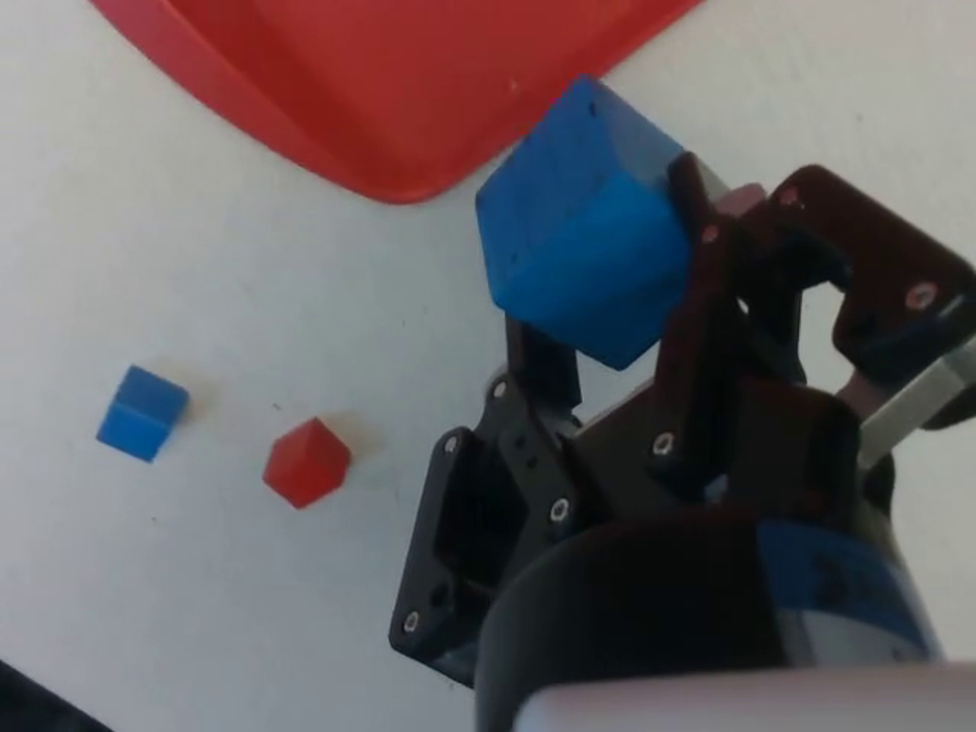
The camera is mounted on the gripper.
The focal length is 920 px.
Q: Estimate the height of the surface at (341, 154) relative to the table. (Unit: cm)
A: 1.9 cm
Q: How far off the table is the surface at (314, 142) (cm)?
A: 2.4 cm
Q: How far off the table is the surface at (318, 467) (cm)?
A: 2.8 cm
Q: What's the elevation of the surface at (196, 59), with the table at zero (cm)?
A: 2.8 cm
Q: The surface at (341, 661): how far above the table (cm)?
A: 0.0 cm
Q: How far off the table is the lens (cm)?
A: 36.9 cm
